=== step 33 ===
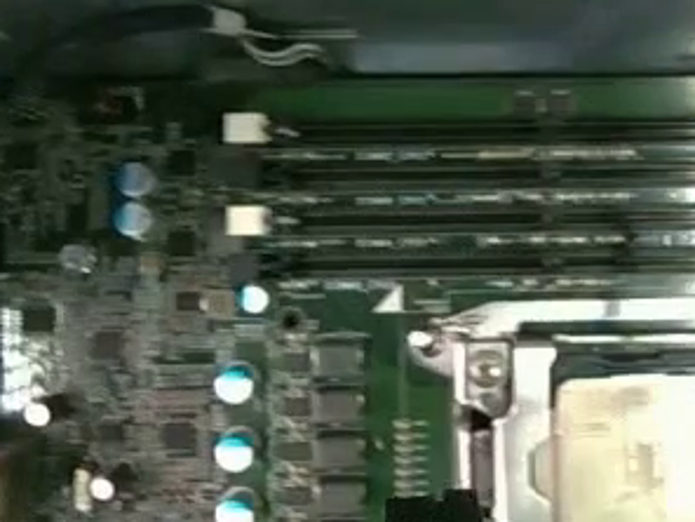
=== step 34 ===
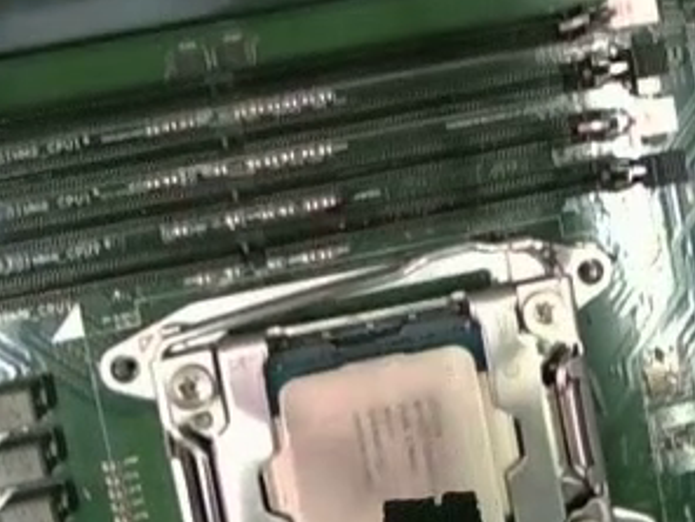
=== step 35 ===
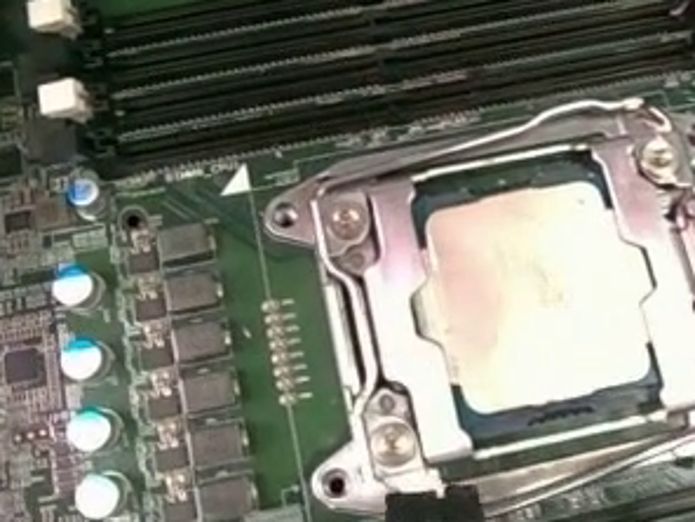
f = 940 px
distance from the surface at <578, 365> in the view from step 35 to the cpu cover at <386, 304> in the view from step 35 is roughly four centimetres
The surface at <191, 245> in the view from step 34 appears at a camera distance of eighteen centimetres.
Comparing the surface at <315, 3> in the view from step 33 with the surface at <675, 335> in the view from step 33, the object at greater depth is the surface at <675, 335> in the view from step 33.
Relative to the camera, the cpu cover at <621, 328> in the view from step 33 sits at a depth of twenty-two centimetres.
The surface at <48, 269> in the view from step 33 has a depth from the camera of twenty-two centimetres.
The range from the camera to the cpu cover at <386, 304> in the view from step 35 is nineteen centimetres.
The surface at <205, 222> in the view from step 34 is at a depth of eighteen centimetres.
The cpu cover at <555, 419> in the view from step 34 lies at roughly nineteen centimetres from the camera.
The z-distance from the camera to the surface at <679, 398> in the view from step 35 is nineteen centimetres.
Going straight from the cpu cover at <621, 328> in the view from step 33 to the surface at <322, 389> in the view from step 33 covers seven centimetres.
